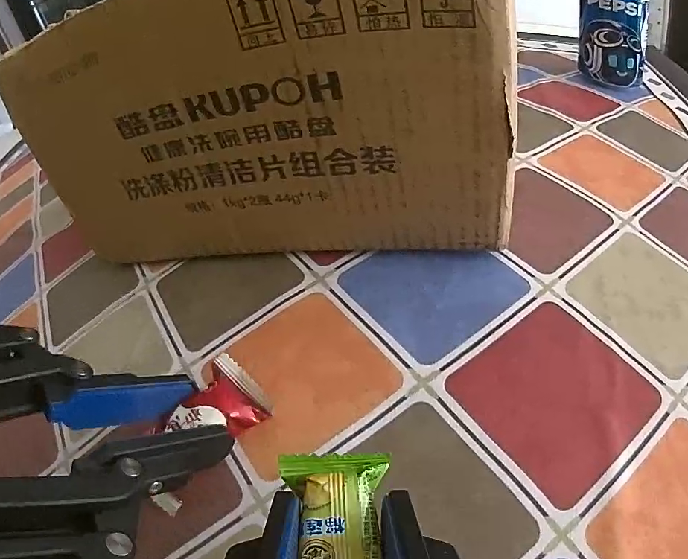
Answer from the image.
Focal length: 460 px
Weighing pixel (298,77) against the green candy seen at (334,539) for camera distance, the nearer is the green candy seen at (334,539).
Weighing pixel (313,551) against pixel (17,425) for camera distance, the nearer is pixel (313,551).
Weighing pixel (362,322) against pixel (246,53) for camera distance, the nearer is pixel (246,53).
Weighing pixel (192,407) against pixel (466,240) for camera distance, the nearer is pixel (192,407).
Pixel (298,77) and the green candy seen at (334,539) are 5.9 in apart.
